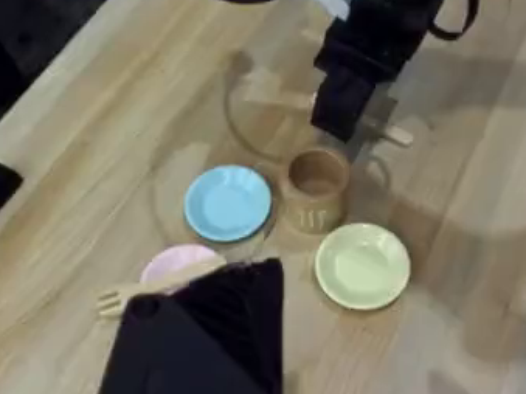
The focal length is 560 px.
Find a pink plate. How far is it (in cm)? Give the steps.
Location: (183, 255)
Endpoints: (143, 271), (204, 247)
Size in pixels = √((204 − 143)² + (271 − 247)²) = 66 px
True size ≈ 5.6 cm
Depth = focal length × true size ÷ size in pixels = 560 × 5.6 ÷ 66 = 47.5 cm
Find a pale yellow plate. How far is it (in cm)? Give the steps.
Location: (362, 256)
Endpoints: (315, 266), (410, 266)
Size in pixels = 410 − 315 = 95 px
True size ≈ 8.0 cm
Depth = focal length × true size ÷ size in pixels = 560 × 8.0 ÷ 95 = 47.2 cm
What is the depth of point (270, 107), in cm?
57.3
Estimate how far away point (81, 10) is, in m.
1.85
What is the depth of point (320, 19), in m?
0.62
